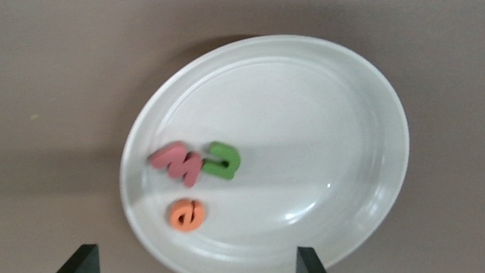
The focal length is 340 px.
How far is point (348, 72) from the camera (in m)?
0.21
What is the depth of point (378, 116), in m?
0.23
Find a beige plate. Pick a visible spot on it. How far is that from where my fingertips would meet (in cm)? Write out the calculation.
Where the fingertips would meet: at (200, 254), depth ≈ 16.4 cm
Beige plate: at (308, 140), depth ≈ 24.3 cm
Forward = object depth − fingertip depth = 24.3 − 16.4 = 7.9 cm
Right of the fingertips ≈ 7.3 cm
Down from the fingertips ≈ -5.4 cm
Straight-line distance = √(forward² + right² + down²) = √(7.9² + 7.3² + (-5.4)²) = 12.0 cm
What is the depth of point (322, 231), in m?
0.27
